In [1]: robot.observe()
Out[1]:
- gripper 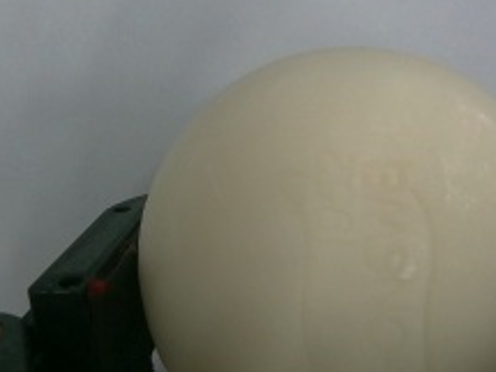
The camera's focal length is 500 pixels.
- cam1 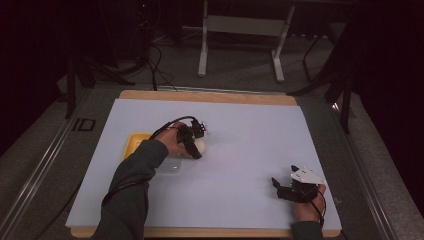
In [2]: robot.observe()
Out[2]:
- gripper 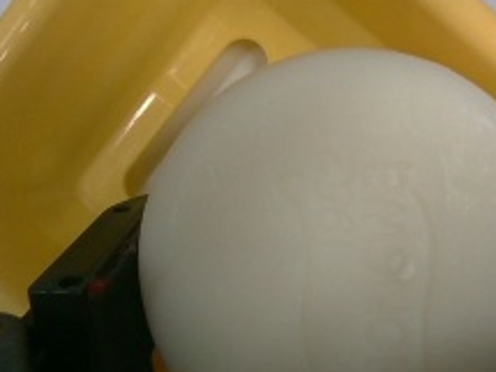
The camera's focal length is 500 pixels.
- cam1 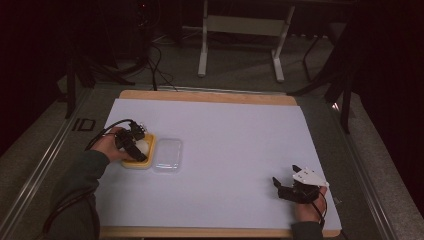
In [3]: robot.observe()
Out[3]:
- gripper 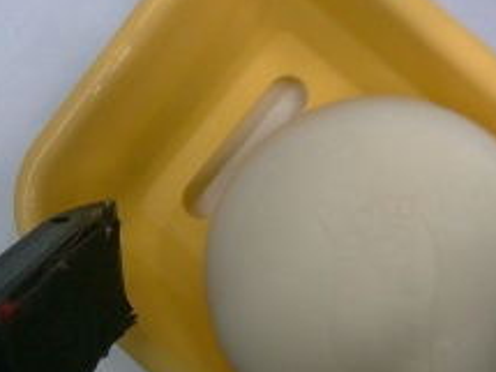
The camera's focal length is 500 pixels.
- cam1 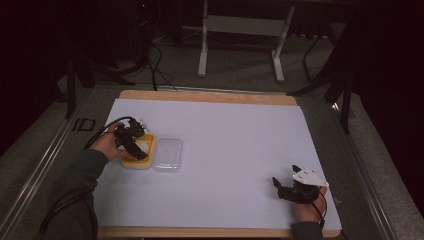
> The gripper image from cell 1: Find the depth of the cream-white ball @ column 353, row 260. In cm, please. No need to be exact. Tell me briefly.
Depth: 7 centimeters.
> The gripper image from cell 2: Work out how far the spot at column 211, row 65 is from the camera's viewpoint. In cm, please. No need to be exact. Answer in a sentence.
The camera is 11 centimeters from the spot at column 211, row 65.
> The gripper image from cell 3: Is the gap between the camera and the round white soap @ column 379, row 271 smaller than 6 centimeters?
No
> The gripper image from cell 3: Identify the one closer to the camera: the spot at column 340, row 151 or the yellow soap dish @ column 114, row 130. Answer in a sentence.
The spot at column 340, row 151 is nearer.
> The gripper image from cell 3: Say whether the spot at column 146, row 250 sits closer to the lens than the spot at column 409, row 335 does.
No
